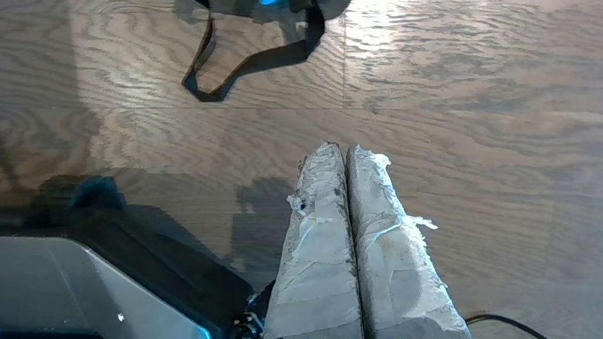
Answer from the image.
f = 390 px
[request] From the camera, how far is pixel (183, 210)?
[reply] Looks like 59 cm.
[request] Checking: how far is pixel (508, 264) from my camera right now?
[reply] About 58 cm.
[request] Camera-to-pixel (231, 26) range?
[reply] Close to 53 cm.
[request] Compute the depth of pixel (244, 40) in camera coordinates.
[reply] Its depth is about 54 cm.
